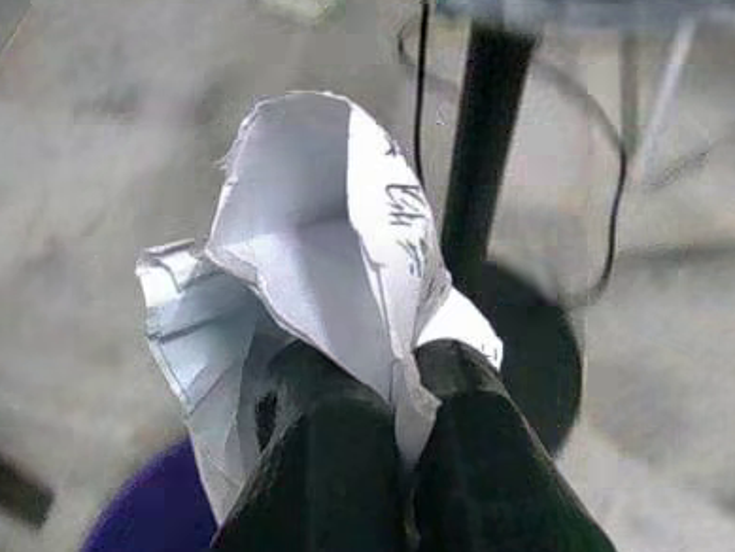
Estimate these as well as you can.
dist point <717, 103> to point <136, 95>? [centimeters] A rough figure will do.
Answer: 71 centimeters.
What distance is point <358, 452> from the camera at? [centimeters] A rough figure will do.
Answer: 6 centimeters.
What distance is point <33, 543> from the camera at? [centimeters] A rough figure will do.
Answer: 72 centimeters.
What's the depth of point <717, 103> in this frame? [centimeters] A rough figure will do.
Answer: 96 centimeters.
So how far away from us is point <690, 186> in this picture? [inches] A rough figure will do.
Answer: 36 inches.
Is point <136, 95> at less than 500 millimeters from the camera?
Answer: Nope.
